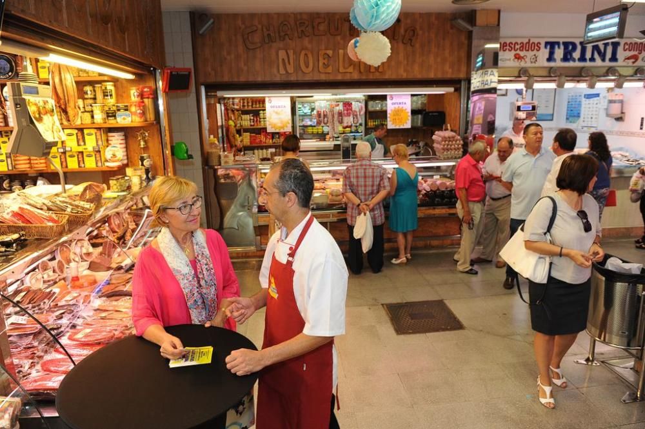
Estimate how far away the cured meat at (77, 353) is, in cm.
255.3
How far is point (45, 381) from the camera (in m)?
2.277
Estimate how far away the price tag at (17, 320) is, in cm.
252.0
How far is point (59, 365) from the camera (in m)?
2.431
